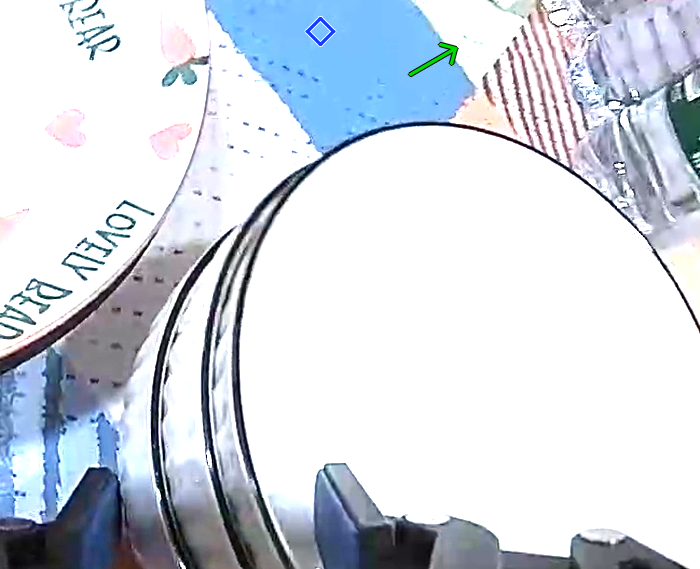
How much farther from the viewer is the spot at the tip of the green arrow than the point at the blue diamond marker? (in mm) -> 64 mm.
